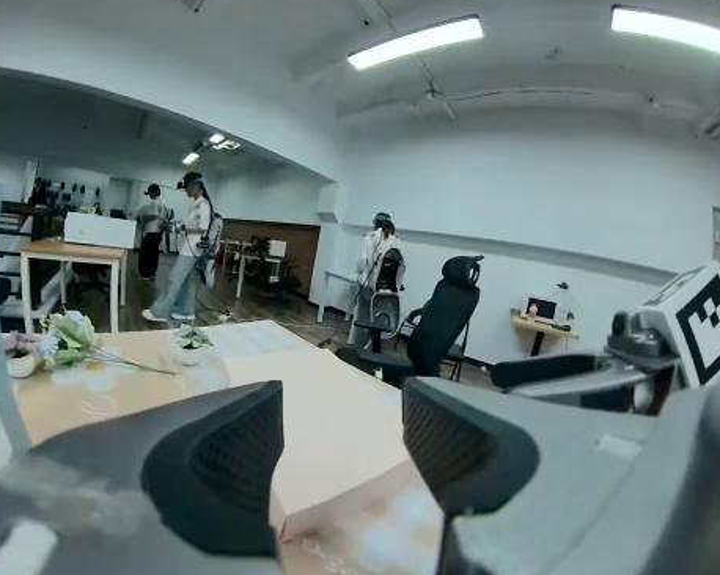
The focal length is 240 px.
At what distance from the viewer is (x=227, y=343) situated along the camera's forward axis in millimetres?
581

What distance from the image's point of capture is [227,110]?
1913 millimetres

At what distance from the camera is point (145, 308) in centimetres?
211.6

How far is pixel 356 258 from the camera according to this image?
351.4cm

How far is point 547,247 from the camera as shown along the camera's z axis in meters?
2.099

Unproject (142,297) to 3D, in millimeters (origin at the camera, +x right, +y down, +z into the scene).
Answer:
(-2780, 195, 2377)

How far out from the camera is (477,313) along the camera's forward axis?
2591mm

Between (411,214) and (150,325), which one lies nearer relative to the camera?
(150,325)

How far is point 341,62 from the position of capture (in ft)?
6.414

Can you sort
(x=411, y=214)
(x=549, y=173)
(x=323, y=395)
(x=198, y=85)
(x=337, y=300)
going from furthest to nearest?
(x=337, y=300), (x=411, y=214), (x=549, y=173), (x=198, y=85), (x=323, y=395)

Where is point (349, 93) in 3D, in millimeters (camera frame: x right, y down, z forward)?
(-102, -2742, 2741)

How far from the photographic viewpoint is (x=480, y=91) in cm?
193.7

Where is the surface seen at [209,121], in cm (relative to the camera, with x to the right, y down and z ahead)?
(-152.3, -168.2, 181.6)

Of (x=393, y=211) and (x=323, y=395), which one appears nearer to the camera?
(x=323, y=395)

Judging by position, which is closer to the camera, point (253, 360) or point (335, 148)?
point (253, 360)

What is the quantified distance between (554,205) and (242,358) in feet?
9.548

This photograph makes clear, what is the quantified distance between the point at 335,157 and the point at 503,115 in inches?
92.69

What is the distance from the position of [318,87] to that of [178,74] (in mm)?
1880

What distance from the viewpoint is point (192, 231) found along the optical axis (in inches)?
79.50

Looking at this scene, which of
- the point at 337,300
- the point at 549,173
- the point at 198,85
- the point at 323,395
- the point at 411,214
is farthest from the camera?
the point at 337,300

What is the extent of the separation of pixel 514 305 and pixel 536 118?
2.120 meters

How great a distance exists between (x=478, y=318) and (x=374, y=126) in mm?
3020

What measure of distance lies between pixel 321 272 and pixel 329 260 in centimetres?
25.9
